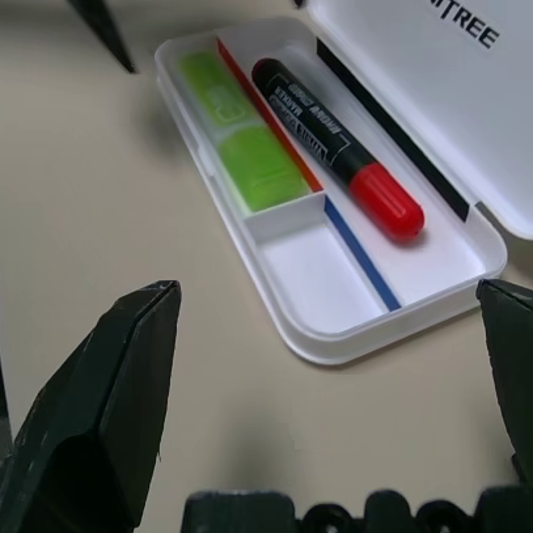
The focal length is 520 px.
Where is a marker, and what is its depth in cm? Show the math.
Location: (377, 191)
Edge pixels: (322, 163), (352, 135)
Size in the image = sqrt((352 - 322)**2 + (163 - 135)**2) = 41 px
True size ~ 1.7 cm
Distance = focal length * true size / size in the image = 520 * 1.7 / 41 = 21.6 cm
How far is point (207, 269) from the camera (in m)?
0.195
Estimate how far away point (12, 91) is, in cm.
26.2
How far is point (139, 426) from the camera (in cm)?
9.1
